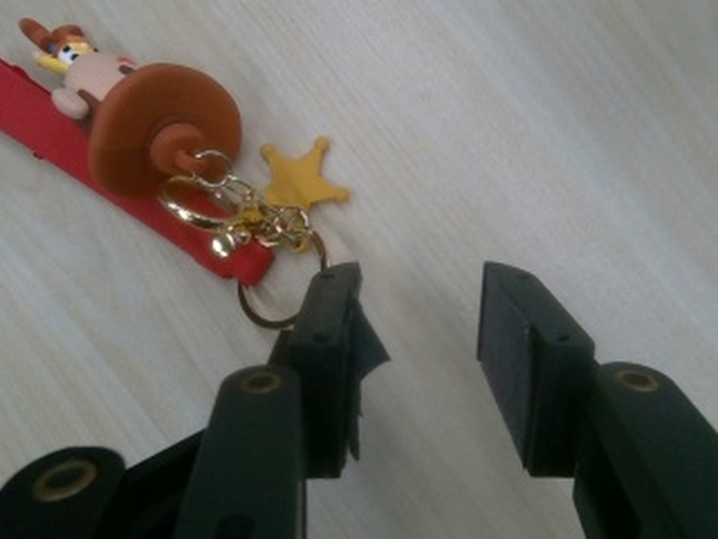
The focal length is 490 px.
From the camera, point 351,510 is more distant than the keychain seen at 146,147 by 22 mm.
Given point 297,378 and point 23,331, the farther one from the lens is point 23,331.
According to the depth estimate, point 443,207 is 135 mm from the camera.
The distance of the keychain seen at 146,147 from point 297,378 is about 72 mm.
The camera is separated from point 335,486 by 135 mm.
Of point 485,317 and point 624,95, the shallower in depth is point 485,317.
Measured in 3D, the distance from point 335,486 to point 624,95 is 134 mm.
